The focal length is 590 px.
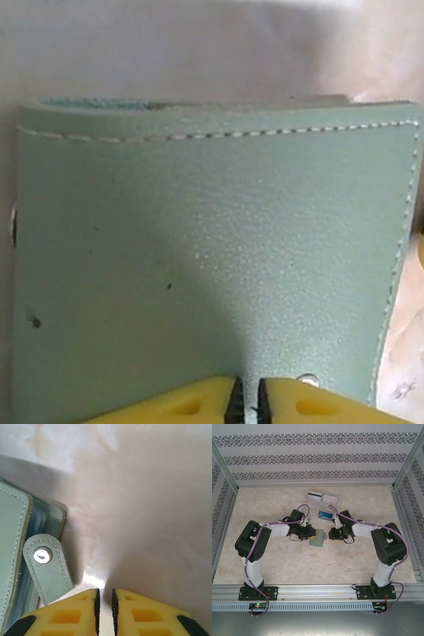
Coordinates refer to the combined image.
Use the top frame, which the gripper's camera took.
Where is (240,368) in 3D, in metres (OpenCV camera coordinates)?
(0.004, 0.024, 0.092)

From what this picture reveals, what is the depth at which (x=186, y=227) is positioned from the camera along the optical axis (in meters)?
0.077

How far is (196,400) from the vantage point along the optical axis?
0.082 metres

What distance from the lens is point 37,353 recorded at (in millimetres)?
76

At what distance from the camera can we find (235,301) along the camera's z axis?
0.087m

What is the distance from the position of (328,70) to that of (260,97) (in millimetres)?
20

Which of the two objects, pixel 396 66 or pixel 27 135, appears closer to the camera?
pixel 27 135

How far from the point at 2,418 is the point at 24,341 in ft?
0.059

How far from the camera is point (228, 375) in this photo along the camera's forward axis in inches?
3.56

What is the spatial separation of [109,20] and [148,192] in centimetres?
2.6

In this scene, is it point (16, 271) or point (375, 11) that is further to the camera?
point (375, 11)

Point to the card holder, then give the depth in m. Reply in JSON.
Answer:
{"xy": [210, 232], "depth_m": 0.080}

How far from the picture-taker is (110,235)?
2.83 inches

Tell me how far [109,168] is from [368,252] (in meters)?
0.054

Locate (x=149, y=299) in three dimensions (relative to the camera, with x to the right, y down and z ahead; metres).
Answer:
(-0.008, 0.011, 0.077)

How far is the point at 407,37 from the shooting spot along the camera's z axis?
134 mm

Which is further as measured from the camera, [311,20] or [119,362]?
[311,20]

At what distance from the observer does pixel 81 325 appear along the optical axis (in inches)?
2.94
